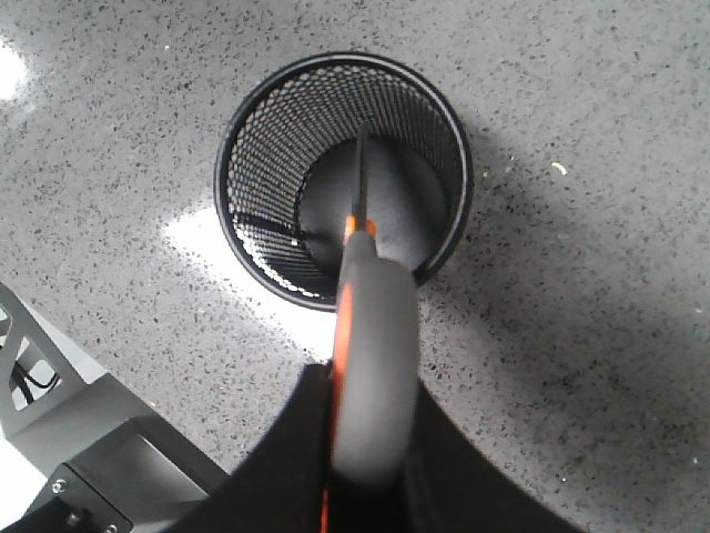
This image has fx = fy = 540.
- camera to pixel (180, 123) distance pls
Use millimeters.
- Its depth is about 297 mm.
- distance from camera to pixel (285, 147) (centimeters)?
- Depth: 23.6 cm.
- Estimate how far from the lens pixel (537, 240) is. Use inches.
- It's about 10.6 in away.
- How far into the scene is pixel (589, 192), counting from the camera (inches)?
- 10.5 in, roughly.
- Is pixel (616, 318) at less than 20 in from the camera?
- yes
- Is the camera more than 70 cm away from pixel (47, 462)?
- no
